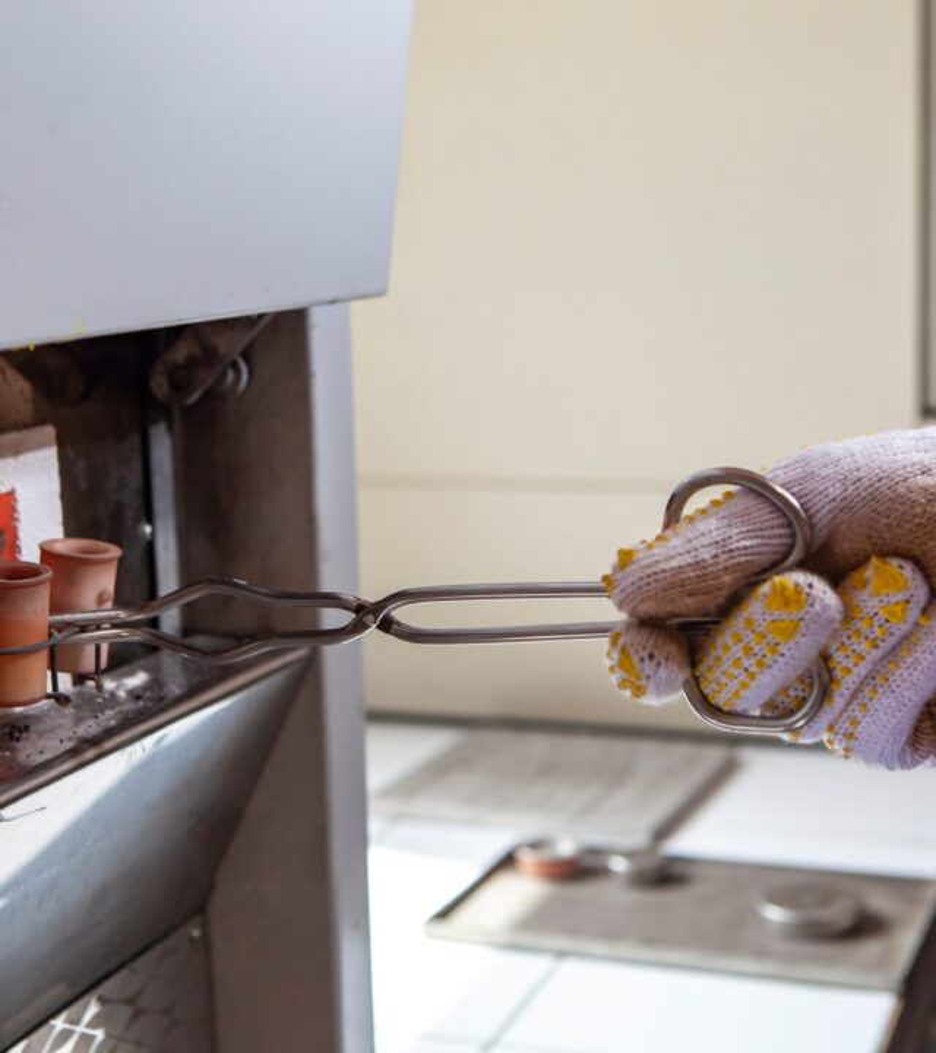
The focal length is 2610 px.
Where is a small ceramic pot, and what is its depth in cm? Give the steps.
Position in the image: (81, 590)
Endpoints: (79, 673), (81, 538)
Apparent span = sqrt((81 - 79)^2 + (673 - 538)^2) = 135 px
Real span ≈ 4.1 cm
Depth = focal length * real span / apparent span = 2610 * 4.1 / 135 = 79.3 cm
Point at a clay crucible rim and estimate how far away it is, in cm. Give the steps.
Position in the image: (82, 550)
Endpoints: (40, 546), (122, 553)
Apparent span = sqrt((122 - 40)^2 + (553 - 546)^2) = 82 px
Real span ≈ 2.6 cm
Depth = focal length * real span / apparent span = 2610 * 2.6 / 82 = 82.8 cm
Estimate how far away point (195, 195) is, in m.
0.729
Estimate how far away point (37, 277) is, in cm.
66.8
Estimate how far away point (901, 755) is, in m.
0.715
